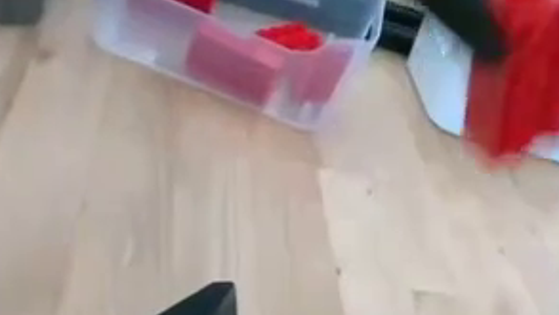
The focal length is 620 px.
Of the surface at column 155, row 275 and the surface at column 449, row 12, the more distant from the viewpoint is the surface at column 155, row 275.
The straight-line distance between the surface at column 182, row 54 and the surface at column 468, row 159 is 0.230 meters.
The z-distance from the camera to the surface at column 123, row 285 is 0.283 meters.
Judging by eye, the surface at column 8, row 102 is 0.355 meters from the camera.
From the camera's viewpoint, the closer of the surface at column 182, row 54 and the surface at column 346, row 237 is the surface at column 346, row 237.
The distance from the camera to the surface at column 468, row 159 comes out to 0.478 meters.
